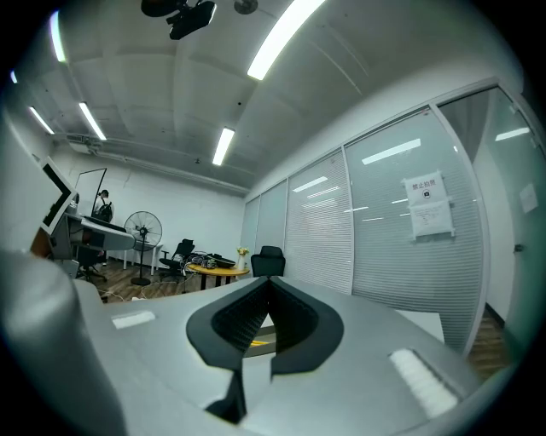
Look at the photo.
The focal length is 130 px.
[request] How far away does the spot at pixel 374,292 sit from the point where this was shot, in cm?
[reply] The spot at pixel 374,292 sits about 80.5 cm away.
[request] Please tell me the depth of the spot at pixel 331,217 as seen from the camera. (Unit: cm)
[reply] That's 134.2 cm.
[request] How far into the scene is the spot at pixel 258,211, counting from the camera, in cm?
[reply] Roughly 299.3 cm from the viewpoint.
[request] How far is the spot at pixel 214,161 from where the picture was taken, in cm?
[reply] I'd say 255.4 cm.
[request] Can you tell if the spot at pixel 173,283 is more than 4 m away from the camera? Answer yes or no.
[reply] no
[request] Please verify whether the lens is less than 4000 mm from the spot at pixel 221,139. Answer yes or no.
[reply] yes
